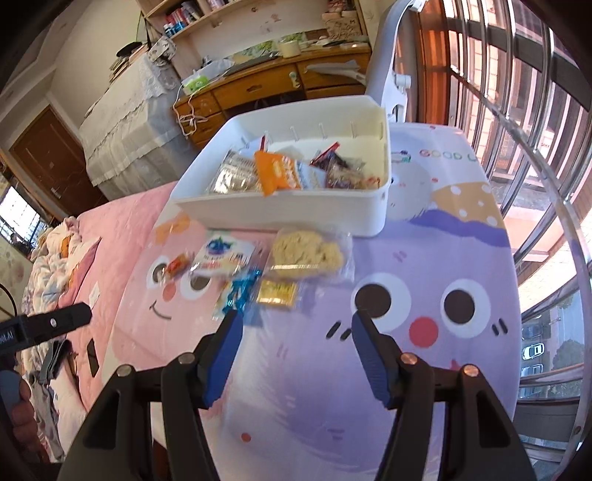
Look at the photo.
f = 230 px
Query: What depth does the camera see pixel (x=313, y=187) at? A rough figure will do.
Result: It's about 26 centimetres away.
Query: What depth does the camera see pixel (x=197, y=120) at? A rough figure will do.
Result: It's about 111 centimetres away.
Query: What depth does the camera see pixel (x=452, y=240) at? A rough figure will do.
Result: It's about 23 centimetres away.
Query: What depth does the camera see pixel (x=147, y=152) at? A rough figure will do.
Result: It's about 127 centimetres away.
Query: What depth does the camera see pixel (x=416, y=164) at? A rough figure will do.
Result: It's about 31 centimetres away.
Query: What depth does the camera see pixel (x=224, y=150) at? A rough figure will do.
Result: It's about 40 centimetres away.
